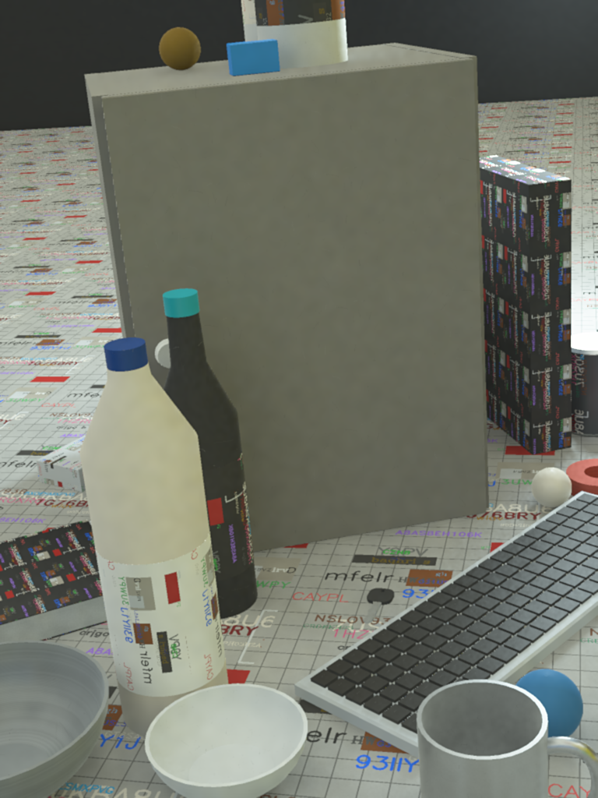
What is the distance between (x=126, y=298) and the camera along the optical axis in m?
1.07

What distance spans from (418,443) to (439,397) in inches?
2.05

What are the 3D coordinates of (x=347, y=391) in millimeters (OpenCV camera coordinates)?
(48, -7, 1126)

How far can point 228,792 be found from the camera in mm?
781

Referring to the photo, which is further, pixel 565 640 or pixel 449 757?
pixel 565 640

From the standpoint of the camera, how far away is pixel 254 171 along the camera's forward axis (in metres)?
1.04

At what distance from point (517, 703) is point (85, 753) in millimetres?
306

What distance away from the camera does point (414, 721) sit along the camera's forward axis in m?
0.86

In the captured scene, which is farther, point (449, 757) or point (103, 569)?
point (103, 569)

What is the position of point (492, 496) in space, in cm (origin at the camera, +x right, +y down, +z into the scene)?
(21.0, 10.6, 124.2)

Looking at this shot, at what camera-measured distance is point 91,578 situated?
108.6 cm

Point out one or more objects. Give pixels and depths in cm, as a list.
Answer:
- key [377, 601]: 105.4 cm
- box [527, 301]: 127.6 cm

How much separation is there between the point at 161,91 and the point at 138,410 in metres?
0.33

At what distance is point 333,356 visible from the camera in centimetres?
111.0

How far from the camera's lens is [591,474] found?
1.25 meters

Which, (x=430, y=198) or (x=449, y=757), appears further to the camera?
(x=430, y=198)

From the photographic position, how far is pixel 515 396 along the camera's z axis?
4.435 feet

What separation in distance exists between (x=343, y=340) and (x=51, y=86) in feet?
13.25
